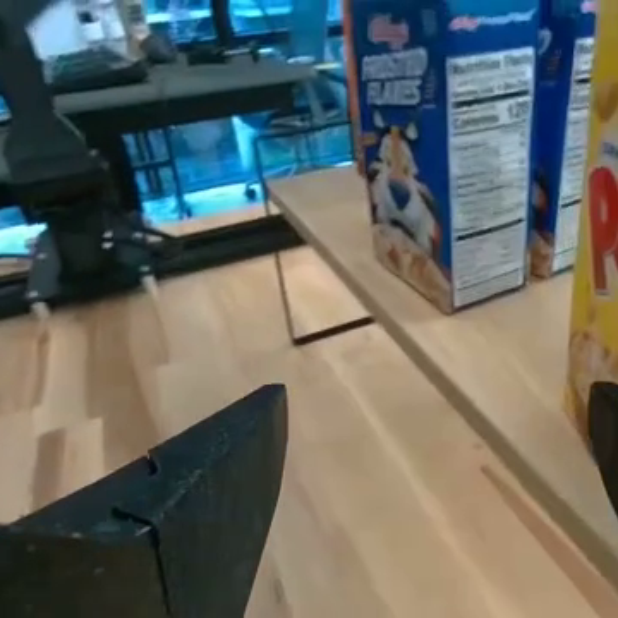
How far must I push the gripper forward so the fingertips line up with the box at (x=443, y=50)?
10.7cm
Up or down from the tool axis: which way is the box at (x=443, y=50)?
up
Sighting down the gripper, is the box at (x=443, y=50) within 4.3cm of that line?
no
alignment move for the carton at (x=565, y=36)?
5.4cm to the right and 7.9cm up
